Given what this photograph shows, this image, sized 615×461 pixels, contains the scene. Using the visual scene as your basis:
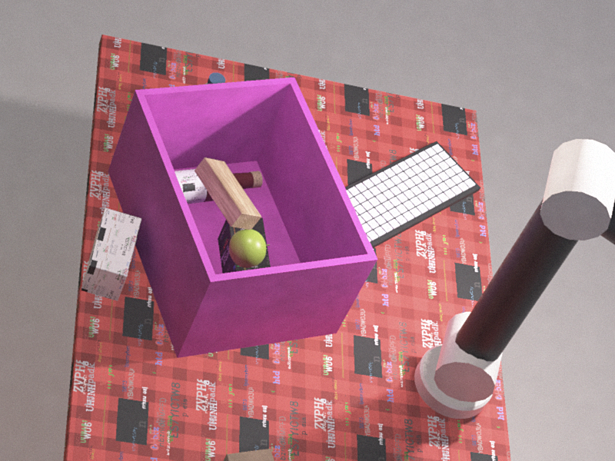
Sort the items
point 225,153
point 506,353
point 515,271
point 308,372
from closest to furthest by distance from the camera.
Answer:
point 515,271 < point 308,372 < point 225,153 < point 506,353

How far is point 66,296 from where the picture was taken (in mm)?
3931

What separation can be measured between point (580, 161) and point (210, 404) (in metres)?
0.738

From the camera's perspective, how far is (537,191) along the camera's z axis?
458.8 cm

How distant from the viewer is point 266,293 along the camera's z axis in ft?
9.288

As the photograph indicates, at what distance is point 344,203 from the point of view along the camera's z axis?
9.604 ft

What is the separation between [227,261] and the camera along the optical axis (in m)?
3.011

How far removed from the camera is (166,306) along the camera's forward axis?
114.93 inches

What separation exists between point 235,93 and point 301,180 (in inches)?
7.60

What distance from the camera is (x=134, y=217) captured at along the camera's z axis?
2.962 meters

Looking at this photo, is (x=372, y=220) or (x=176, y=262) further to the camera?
(x=372, y=220)

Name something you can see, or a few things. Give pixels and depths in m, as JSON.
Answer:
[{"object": "box", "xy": [111, 254], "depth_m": 2.899}, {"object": "keyboard", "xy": [409, 192], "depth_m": 3.267}]

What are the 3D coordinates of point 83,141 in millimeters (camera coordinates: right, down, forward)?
(-543, -215, 4225)

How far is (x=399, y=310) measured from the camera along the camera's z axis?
3107 mm

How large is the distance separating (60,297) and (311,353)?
1093mm

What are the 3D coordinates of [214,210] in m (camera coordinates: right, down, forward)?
(-0.166, -0.035, 3.116)

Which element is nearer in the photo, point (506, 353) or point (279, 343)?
point (279, 343)

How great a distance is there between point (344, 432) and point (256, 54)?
1866mm
